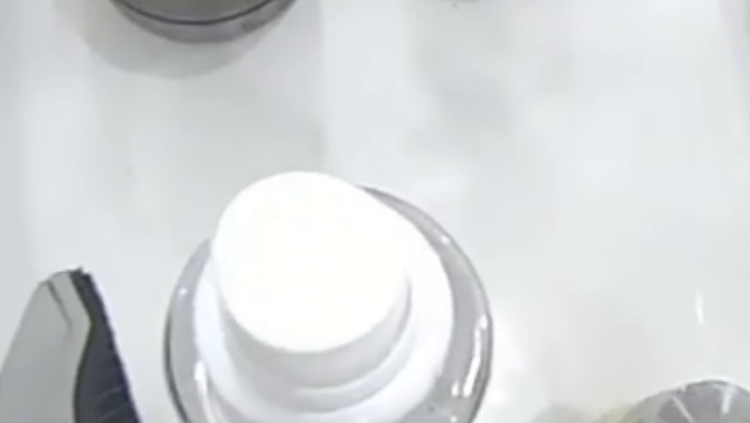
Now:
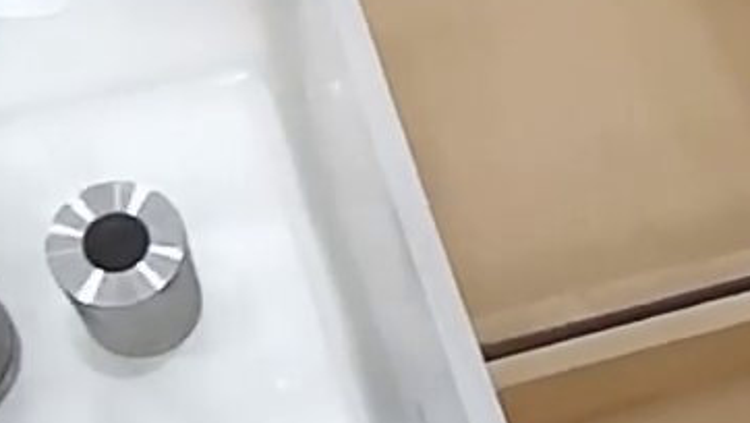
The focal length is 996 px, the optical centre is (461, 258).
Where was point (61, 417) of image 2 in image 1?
[367, 41]
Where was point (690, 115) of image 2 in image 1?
out of view
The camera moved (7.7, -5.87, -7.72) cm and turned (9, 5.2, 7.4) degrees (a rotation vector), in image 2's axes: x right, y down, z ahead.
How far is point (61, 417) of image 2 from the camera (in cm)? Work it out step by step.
In image 1: (367, 41)
Lens distortion: small
Without the rotation = (367, 41) rotated by (-9, -5.2, -7.4) degrees = (261, 218)
Shift in x = 261 − 61 = 200 px
Pixels from centre = 261 − 461 = -200 px
Depth = (focal length × move right − pixels from centre × move ahead) / shift = (996 × 7.7 − (-200) × (-7.72)) / 200 = (7669.2 − 1544) / 200 = 6125.2 / 200 = 30.6 cm
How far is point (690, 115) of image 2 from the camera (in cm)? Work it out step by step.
In image 1: out of view, so can't triangulate
Depth by eye ≈ 37.0 cm
